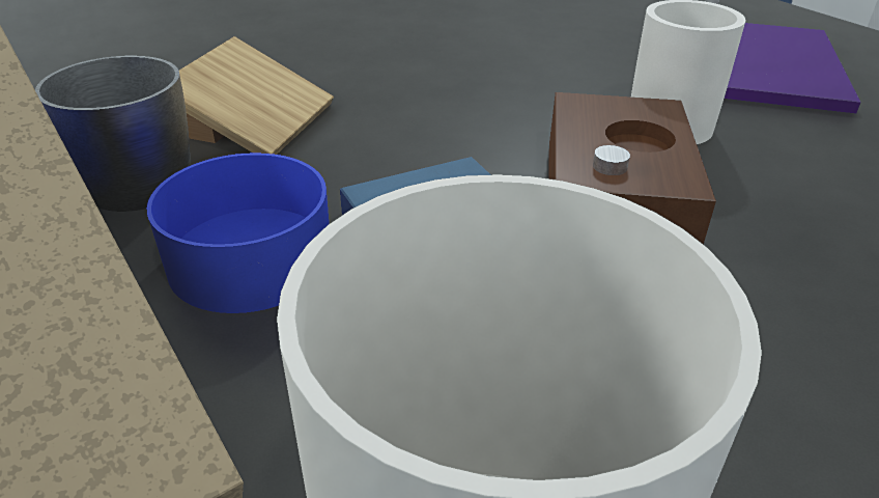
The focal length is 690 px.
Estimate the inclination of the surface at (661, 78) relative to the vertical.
about 1°

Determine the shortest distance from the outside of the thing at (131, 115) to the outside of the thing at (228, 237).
about 30mm

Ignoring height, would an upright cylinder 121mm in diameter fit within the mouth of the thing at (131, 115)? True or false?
false

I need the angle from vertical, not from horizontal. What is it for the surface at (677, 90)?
about 1°

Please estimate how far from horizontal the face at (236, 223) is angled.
about 0°

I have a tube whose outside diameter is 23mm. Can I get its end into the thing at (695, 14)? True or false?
true

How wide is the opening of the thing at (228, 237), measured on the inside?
about 71mm

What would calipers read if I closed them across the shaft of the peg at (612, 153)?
about 16mm

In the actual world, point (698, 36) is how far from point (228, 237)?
about 264mm

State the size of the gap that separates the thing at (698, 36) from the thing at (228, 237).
about 204mm

